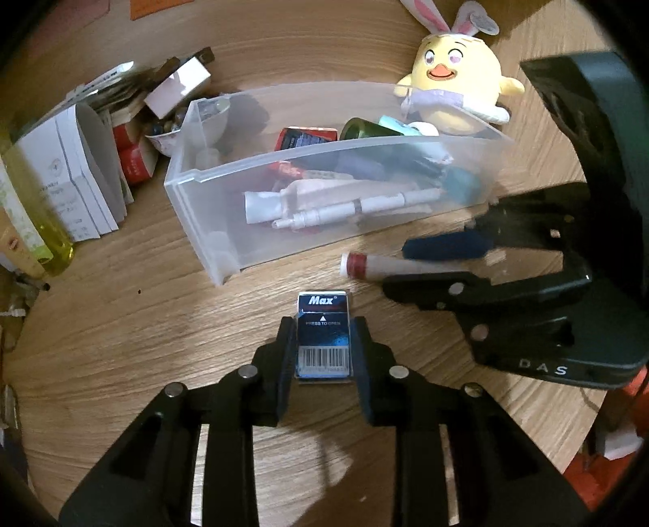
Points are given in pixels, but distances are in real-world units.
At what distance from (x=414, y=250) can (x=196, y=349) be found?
0.145 metres

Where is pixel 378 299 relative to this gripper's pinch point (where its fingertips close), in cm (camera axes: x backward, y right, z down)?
(-1.3, 3.2, -1.3)

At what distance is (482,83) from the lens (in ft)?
0.728

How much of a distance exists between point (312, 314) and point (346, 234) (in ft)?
0.209

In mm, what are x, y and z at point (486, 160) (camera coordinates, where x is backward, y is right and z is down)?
(-155, 128, -81)

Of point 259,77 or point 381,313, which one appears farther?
point 259,77

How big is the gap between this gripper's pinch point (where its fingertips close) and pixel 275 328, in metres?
0.026

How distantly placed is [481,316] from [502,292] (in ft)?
0.043

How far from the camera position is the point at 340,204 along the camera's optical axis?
141 millimetres

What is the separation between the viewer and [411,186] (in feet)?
0.491

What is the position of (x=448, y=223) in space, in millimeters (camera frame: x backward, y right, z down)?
(-187, 103, -32)

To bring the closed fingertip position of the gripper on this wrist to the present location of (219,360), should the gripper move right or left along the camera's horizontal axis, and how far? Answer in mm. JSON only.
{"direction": "left", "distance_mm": 55}

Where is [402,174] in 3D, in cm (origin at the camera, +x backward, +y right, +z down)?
(-13.8, 4.7, -5.3)

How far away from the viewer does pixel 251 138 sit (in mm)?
228

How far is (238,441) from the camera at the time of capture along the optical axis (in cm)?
4.9

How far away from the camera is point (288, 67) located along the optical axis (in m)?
0.268

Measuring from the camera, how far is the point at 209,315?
134 millimetres

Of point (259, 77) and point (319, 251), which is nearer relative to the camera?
point (319, 251)

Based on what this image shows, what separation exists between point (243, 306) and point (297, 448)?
8.4 centimetres

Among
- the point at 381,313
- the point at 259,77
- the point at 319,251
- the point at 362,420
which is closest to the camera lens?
the point at 362,420

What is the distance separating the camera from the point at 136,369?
10.7 cm

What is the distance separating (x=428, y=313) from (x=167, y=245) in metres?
0.192

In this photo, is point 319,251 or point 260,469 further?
point 319,251

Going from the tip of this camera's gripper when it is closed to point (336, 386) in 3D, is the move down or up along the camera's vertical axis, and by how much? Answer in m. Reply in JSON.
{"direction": "down", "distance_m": 0.026}

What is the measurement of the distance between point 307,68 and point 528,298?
374mm

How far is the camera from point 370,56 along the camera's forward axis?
29.0 centimetres

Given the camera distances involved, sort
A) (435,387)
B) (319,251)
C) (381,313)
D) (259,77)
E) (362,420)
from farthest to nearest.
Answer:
(259,77), (319,251), (381,313), (362,420), (435,387)
